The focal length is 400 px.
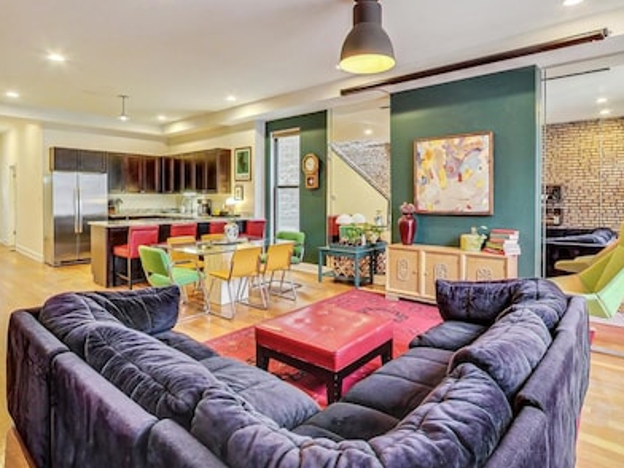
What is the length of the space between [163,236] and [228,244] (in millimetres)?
1698

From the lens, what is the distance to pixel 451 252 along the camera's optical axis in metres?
4.59

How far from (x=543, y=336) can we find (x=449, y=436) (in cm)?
100

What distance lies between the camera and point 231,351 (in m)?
3.49

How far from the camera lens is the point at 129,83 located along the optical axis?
5613 mm

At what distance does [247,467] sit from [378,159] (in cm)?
728

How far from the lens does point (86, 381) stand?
1505mm

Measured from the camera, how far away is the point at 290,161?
7.46 metres

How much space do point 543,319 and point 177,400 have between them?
1.72 m

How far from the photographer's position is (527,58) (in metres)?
3.88

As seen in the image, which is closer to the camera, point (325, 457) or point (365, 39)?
point (325, 457)

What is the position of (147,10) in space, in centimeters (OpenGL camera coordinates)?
(-140, 192, -332)

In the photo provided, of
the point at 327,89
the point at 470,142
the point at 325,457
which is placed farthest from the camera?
the point at 327,89

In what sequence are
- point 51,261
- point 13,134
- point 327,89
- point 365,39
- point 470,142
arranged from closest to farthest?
point 365,39, point 470,142, point 327,89, point 51,261, point 13,134

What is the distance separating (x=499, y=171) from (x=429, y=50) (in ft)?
5.18

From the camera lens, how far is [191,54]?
442 cm

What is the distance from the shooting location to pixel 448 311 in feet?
9.26

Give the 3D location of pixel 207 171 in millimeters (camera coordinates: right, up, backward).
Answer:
(-2152, 1349, -8376)

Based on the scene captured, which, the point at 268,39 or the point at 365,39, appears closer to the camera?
the point at 365,39

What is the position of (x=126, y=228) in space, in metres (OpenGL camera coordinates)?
(-2.67, 0.12, -5.95)

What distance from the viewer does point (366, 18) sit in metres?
2.84

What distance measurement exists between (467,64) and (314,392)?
3.66 m

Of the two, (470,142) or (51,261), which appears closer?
(470,142)
